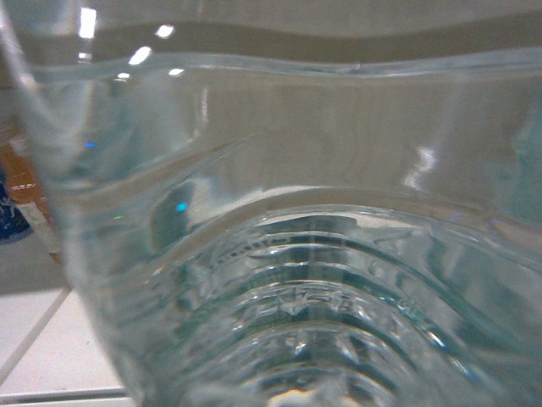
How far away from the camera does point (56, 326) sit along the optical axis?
39.0 centimetres

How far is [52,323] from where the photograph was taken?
39.5cm

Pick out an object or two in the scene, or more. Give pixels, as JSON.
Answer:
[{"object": "water", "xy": [288, 253]}]

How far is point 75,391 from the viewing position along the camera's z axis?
31.5cm

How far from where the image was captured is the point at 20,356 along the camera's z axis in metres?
0.360

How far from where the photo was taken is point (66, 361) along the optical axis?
0.345 m

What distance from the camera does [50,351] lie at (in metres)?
0.360

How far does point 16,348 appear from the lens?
361 millimetres

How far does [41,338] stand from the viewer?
379 millimetres
